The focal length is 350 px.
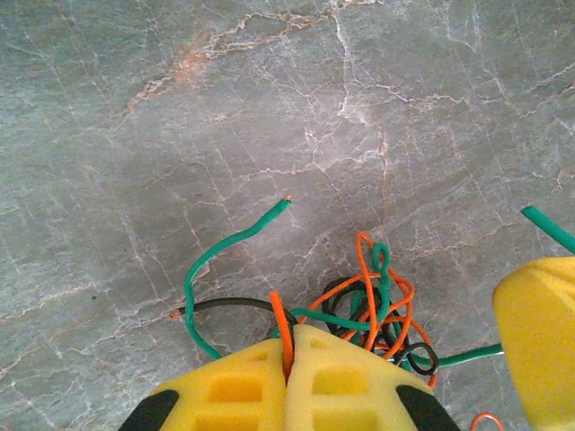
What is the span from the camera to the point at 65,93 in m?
0.12

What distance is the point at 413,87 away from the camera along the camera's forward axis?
0.508ft

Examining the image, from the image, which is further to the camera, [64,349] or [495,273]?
[495,273]

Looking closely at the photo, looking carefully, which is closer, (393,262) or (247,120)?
(247,120)

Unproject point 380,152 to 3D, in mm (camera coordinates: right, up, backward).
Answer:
(42, 28, -153)

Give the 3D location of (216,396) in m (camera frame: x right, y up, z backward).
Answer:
(-0.013, -0.035, -0.069)

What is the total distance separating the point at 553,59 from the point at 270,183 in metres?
0.16

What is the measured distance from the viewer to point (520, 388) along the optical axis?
9.2 cm

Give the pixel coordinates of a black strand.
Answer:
[225,303]

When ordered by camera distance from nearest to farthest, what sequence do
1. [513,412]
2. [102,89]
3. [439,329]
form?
[102,89] < [439,329] < [513,412]

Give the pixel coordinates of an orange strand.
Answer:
(280, 324)

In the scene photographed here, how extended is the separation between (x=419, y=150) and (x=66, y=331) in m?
0.16

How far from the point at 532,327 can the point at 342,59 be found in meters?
0.11

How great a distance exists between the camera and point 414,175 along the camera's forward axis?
0.524 ft

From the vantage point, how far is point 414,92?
0.15 metres

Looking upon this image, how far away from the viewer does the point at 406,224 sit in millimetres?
161

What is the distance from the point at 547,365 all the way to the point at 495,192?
0.354 feet

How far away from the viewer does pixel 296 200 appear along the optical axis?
0.14 metres

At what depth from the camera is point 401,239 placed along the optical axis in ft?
0.53
